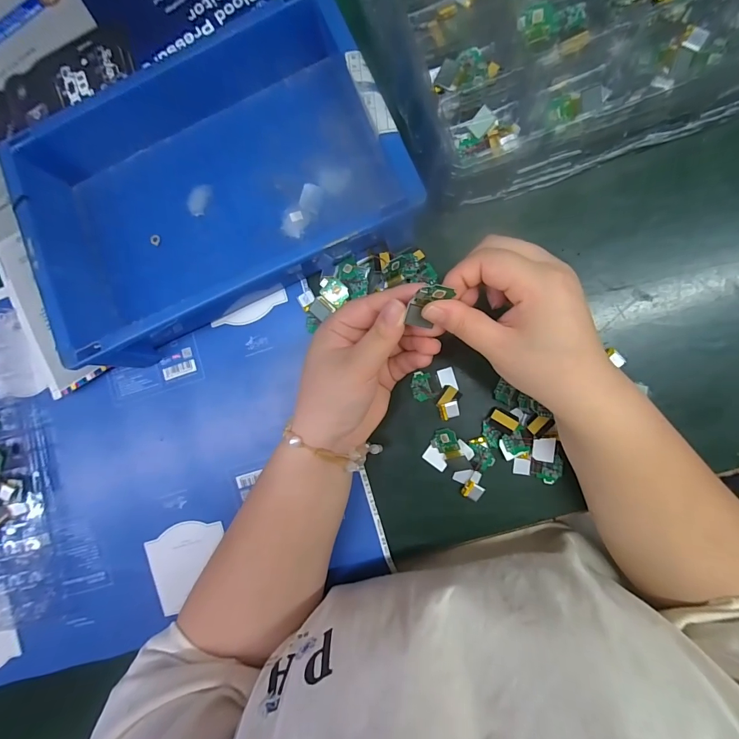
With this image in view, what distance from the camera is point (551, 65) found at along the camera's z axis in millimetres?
270

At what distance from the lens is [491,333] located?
0.225 metres

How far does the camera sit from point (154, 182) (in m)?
0.359

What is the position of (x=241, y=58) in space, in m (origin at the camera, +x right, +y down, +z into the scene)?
(-0.108, -0.268, 0.319)

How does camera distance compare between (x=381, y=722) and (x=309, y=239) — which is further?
(x=309, y=239)

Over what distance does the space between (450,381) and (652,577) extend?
0.203 m

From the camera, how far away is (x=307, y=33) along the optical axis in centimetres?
31.9

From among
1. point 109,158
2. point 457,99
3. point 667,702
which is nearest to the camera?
point 667,702

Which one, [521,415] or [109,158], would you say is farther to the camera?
[109,158]

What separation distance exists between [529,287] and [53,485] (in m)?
0.457

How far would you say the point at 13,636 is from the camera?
383mm

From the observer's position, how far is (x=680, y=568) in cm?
24.7

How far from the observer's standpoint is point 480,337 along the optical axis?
0.230m

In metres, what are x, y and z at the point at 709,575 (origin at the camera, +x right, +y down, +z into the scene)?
(0.220, 0.133, 0.236)

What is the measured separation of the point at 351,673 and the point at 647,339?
322mm

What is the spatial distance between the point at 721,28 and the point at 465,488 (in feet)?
1.303

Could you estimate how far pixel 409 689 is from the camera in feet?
0.626

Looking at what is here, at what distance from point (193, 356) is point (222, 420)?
0.217 ft

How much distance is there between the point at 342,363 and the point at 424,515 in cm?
16.8

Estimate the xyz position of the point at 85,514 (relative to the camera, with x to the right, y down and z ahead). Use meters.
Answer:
(-0.272, 0.139, 0.378)

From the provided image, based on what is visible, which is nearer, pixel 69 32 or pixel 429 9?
pixel 429 9

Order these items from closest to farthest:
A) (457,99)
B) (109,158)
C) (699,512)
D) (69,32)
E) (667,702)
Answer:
(667,702) < (699,512) < (457,99) < (109,158) < (69,32)

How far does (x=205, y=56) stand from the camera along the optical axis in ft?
1.013
